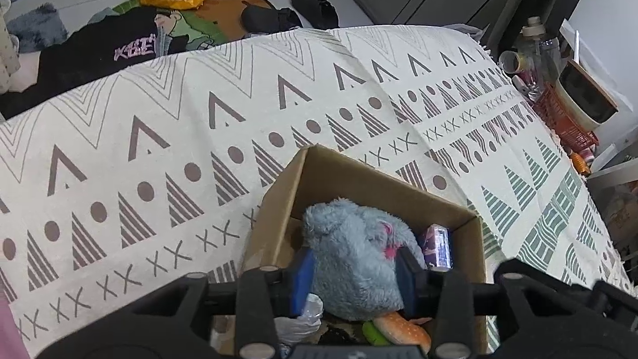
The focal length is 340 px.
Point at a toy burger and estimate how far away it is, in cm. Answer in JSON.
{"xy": [402, 329], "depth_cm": 22.3}
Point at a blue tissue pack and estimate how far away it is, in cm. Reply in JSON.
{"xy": [437, 245], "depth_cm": 25.2}
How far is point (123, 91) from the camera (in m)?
0.248
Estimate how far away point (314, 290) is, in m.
0.226
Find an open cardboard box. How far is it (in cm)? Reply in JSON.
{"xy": [288, 190], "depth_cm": 19.6}
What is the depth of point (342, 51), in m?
0.409
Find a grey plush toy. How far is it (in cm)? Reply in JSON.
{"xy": [355, 258], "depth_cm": 21.5}
